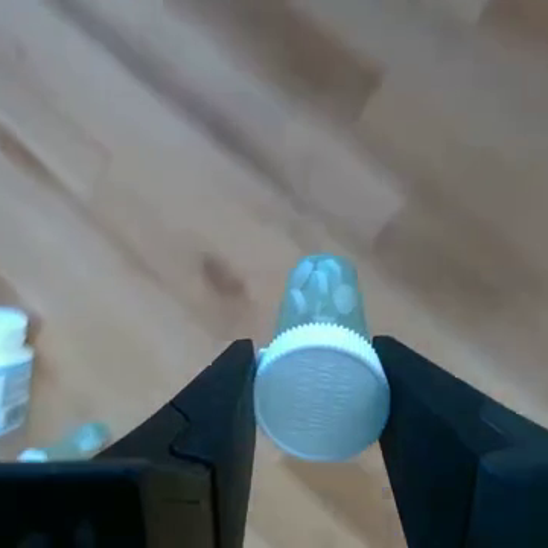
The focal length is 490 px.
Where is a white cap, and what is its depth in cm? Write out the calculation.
Pixel: (318, 385)
Endpoints: (321, 324), (321, 460)
Size in the image = 460 - 324 = 136 px
Physical size ≈ 2.6 cm
Distance = focal length * physical size / size in the image = 490 * 2.6 / 136 = 9.4 cm
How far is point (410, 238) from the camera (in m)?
0.265
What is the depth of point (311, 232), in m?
0.283
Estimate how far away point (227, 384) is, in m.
0.081
